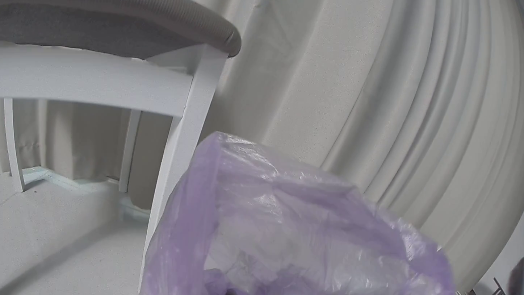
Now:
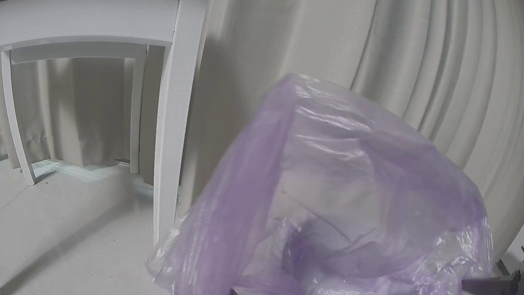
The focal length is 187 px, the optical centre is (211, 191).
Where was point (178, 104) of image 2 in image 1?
[180, 169]
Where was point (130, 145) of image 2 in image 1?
[121, 166]
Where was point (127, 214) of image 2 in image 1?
[114, 235]
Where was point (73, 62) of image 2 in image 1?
hidden
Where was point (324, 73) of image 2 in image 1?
[310, 130]
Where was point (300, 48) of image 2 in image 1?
[293, 104]
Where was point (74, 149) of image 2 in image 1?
[66, 162]
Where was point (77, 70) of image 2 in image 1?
hidden
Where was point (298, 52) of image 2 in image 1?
[291, 107]
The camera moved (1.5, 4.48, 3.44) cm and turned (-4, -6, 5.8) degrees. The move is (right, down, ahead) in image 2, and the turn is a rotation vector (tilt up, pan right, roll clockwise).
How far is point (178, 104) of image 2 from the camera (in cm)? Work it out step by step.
Same point in image 1: (180, 169)
Lens distortion: too large to triangulate
Depth ≈ 16.0 cm
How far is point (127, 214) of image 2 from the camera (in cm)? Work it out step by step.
Same point in image 1: (114, 235)
Lens distortion: too large to triangulate
Depth ≈ 42.0 cm
